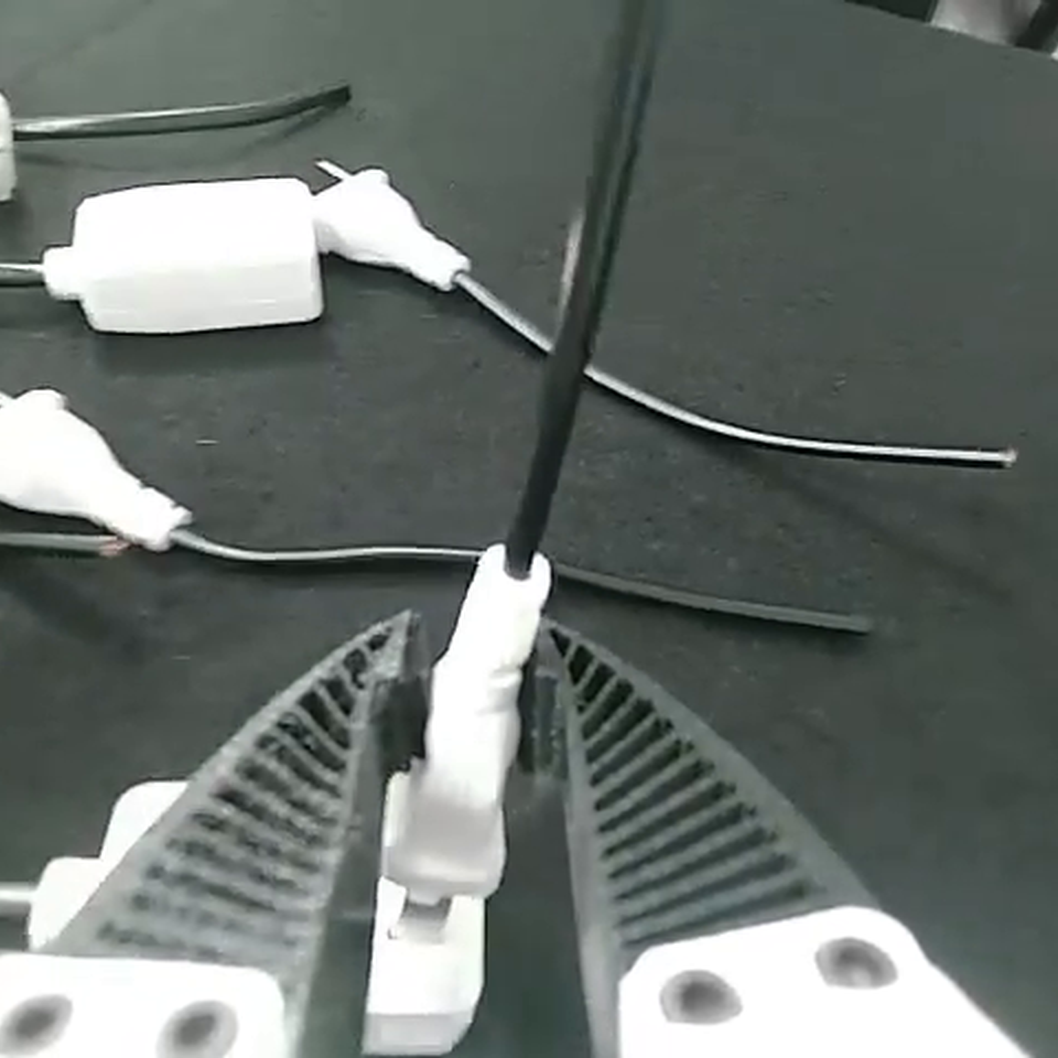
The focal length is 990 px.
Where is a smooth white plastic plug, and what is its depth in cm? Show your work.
Pixel: (173, 258)
Edges: (45, 270), (315, 246)
Apparent span = √((315 - 45)² + (270 - 246)²) = 271 px
Physical span ≈ 5.4 cm
Distance = focal length × physical span / apparent span = 990 × 5.4 / 271 = 19.7 cm
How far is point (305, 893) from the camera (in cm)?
8.8
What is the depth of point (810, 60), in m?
0.30
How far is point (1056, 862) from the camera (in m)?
0.16
